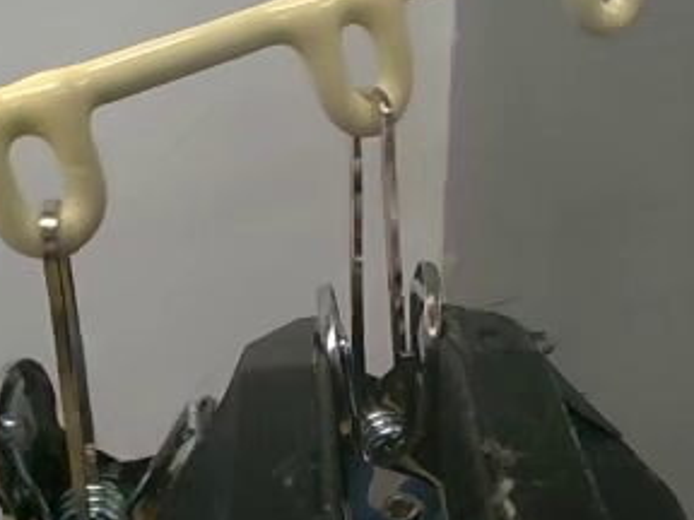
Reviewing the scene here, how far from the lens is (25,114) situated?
0.333 ft

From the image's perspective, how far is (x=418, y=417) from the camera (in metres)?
0.098

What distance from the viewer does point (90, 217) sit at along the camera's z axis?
10.9 cm

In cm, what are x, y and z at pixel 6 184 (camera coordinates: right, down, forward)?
(-3.6, -0.8, 10.1)

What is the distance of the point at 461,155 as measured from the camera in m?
0.715

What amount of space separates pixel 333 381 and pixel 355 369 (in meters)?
0.010

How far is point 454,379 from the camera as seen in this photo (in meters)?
0.086

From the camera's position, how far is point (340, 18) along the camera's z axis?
0.378 ft

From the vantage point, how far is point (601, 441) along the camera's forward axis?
0.253ft

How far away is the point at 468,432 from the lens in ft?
0.254

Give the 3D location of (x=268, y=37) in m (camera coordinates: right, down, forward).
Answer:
(-0.009, -0.027, 0.114)

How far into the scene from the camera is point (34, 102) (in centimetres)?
10.2

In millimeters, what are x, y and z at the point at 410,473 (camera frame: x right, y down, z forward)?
(7, 23, 100)

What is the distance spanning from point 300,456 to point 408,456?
0.026 meters

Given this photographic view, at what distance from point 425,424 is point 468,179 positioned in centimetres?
63.8

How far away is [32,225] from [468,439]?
2.15 inches

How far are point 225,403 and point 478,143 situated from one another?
64.7cm
